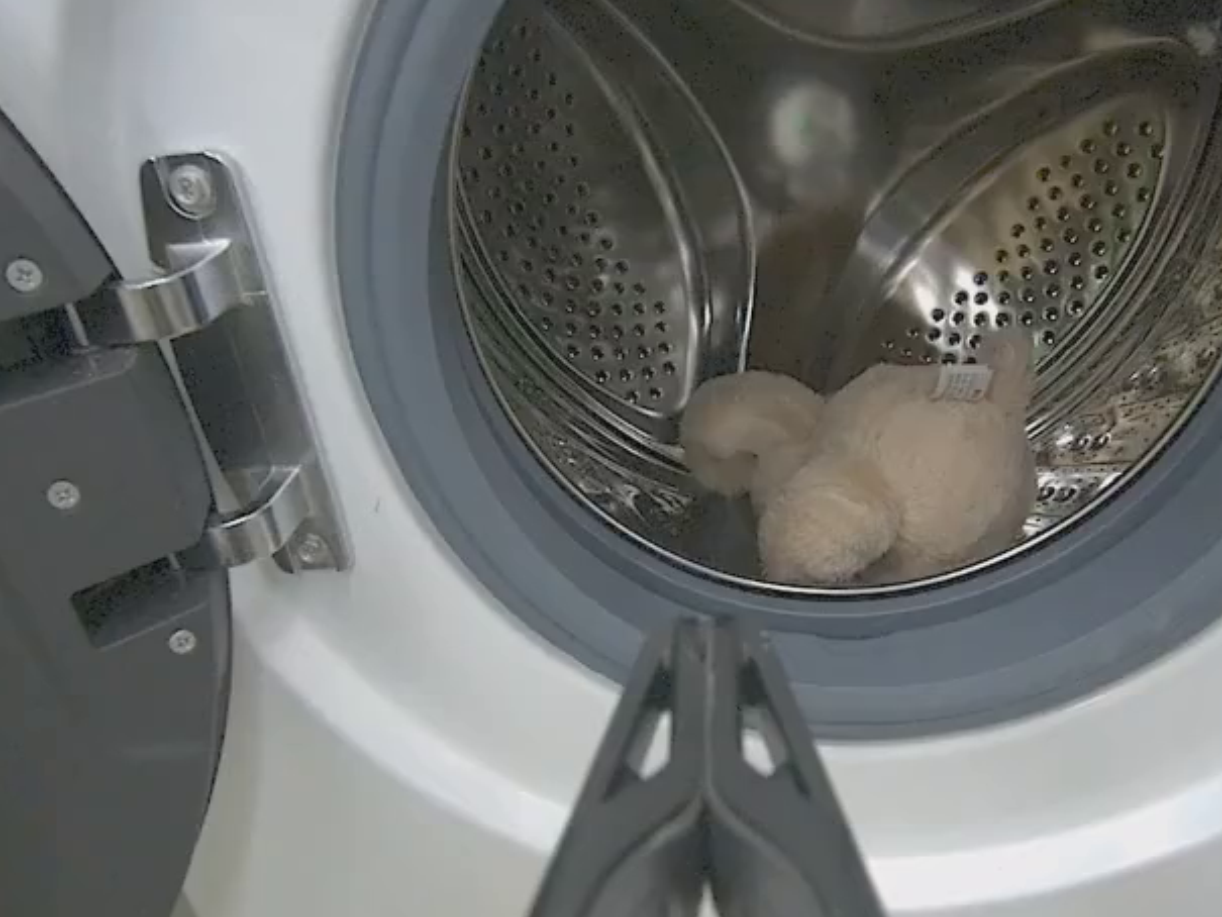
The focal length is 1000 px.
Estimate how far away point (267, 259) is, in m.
0.30
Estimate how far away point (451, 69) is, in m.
0.27
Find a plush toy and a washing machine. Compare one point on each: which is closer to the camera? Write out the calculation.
Plush toy: at (901, 499), depth ≈ 54.4 cm
Washing machine: at (112, 263), depth ≈ 27.3 cm
Comparison: 27.3 < 54.4
Closer: washing machine
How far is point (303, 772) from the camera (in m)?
0.39
